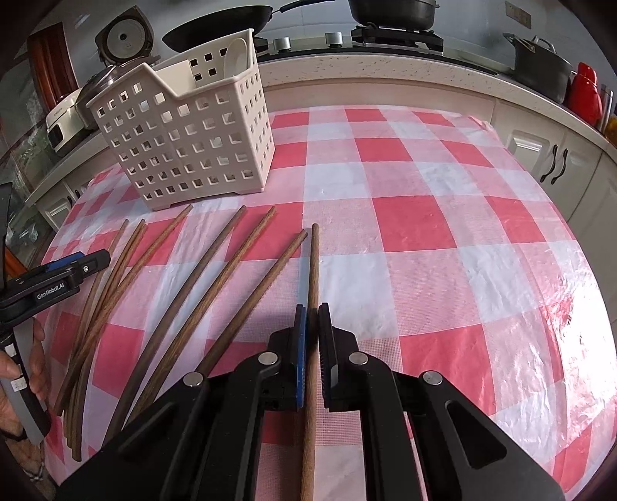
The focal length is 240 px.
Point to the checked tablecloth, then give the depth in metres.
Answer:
(423, 230), 0.161 metres

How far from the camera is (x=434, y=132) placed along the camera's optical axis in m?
0.26

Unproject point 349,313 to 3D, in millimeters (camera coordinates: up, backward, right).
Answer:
(-33, -132, 23)

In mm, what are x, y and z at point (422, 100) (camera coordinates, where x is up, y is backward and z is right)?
(266, -315, 194)

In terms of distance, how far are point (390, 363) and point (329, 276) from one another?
6.5 cm

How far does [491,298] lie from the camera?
4.76 inches

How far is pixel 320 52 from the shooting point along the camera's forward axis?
30.7 cm

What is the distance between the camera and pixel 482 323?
0.371ft

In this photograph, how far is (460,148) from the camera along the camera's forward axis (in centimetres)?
23.3

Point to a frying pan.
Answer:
(220, 21)

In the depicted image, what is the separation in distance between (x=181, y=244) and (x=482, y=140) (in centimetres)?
40.1

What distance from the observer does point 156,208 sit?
220 millimetres

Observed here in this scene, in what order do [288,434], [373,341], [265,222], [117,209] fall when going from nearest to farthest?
[288,434], [373,341], [265,222], [117,209]

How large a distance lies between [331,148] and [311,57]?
0.18 meters

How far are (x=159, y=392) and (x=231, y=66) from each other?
0.27 meters

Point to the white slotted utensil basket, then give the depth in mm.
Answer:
(184, 134), 155 mm

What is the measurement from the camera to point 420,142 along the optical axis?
0.24m

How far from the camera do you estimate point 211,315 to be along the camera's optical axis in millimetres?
140

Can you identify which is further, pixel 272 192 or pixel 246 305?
pixel 272 192

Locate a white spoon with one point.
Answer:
(236, 54)

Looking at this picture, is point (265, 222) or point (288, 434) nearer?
point (288, 434)
